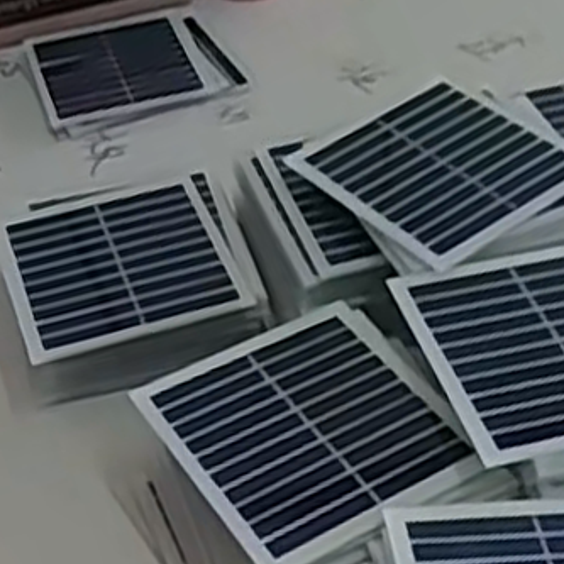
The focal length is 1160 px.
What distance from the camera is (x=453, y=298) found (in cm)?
43.3

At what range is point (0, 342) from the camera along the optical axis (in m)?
0.47

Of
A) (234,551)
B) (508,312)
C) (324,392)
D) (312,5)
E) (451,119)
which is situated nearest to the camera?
(234,551)

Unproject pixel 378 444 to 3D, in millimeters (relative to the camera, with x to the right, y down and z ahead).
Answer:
(32, 54, 382)

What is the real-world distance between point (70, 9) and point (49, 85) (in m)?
0.06

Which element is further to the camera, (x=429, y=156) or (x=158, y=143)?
(x=158, y=143)

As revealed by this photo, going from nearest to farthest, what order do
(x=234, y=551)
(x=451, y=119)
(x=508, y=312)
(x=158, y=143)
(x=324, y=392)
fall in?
1. (x=234, y=551)
2. (x=324, y=392)
3. (x=508, y=312)
4. (x=451, y=119)
5. (x=158, y=143)

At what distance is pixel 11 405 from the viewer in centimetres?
45.1

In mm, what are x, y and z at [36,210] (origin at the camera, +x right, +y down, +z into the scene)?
(-105, -30, 488)

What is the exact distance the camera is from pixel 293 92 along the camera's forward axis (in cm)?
61.6

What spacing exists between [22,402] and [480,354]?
0.18 metres

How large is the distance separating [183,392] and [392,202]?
4.79 inches

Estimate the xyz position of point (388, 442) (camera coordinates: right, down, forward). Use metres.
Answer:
(0.035, 0.053, 0.382)

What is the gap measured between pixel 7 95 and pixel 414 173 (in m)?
0.26

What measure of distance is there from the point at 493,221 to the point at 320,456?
0.410 ft

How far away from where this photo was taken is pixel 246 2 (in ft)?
2.29

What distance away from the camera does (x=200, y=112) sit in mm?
606

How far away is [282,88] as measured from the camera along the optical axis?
619 mm

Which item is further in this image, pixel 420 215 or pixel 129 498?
pixel 420 215

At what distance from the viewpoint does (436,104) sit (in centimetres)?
49.7

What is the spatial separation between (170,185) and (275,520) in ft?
0.63

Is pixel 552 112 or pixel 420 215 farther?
pixel 552 112

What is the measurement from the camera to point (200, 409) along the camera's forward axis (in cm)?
39.5
